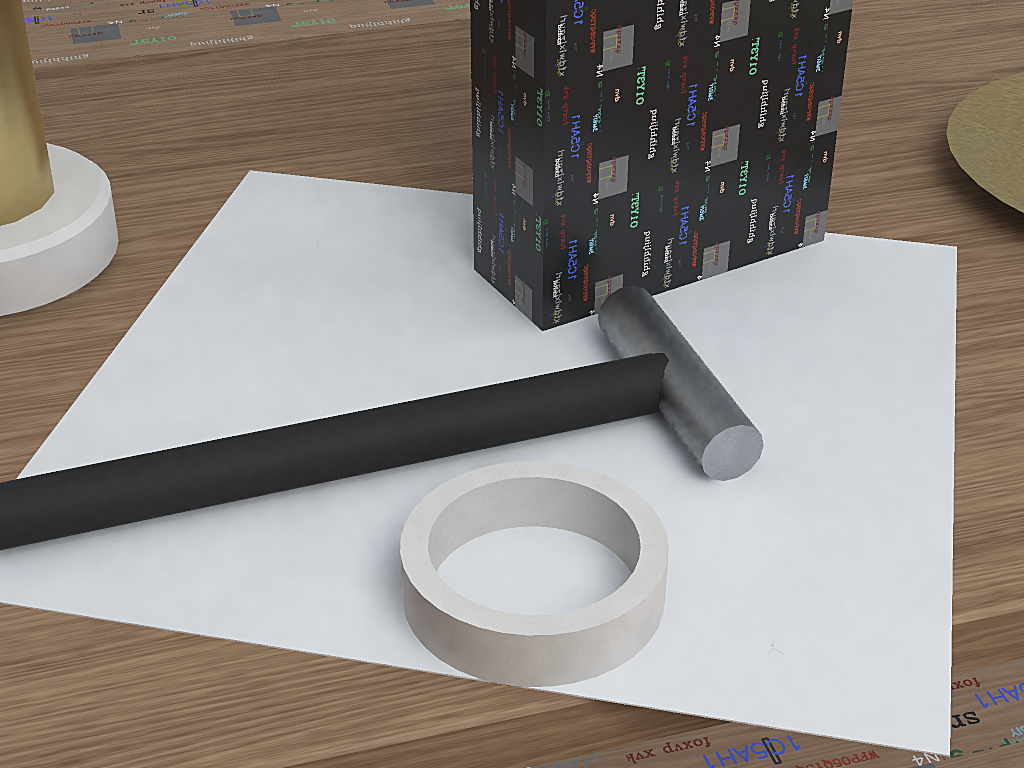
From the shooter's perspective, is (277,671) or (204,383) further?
(204,383)

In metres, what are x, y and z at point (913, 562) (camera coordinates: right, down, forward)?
(0.150, 0.067, 0.628)

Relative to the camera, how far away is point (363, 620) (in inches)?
23.69

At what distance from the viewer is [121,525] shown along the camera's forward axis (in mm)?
645

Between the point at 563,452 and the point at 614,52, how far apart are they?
16.8cm

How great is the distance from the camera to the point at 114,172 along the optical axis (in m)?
0.89

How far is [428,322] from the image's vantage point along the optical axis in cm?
76.4

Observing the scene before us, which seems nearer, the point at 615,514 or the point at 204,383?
the point at 615,514

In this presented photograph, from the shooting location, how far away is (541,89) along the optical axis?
69.2cm

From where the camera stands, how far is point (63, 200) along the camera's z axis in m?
0.79

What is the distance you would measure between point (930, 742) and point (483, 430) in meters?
0.21

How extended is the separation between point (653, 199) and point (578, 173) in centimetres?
4.7

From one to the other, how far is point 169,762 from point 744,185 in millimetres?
383

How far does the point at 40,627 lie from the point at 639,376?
0.833 feet

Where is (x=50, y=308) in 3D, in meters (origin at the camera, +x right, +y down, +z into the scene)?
(-0.213, -0.035, 0.775)

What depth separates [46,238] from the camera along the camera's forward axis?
2.492ft

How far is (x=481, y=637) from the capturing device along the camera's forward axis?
56.6cm

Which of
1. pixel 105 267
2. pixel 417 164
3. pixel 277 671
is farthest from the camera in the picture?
pixel 417 164

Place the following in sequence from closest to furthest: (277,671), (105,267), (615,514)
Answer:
(277,671) < (615,514) < (105,267)

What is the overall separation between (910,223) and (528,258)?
0.706 ft

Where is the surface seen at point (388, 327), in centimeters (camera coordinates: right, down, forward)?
(-5.6, -2.6, 76.0)

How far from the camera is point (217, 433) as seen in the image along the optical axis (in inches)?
27.33

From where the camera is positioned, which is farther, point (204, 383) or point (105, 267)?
point (105, 267)
